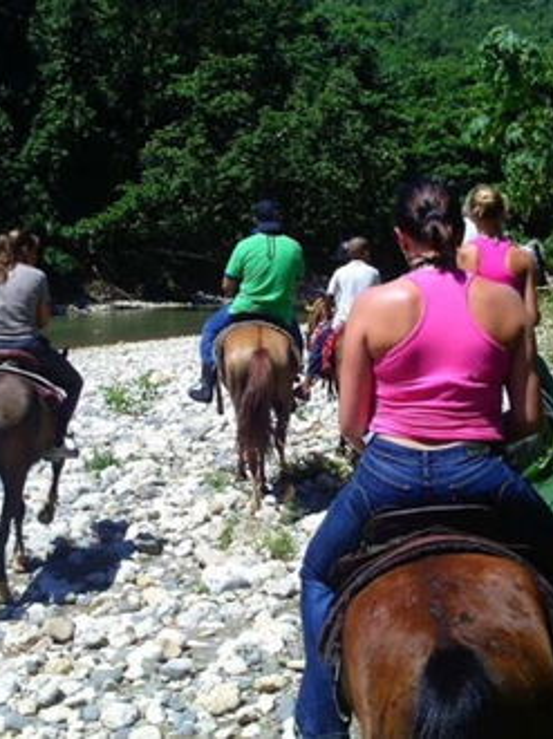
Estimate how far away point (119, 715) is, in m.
5.55
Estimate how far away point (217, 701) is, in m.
5.57
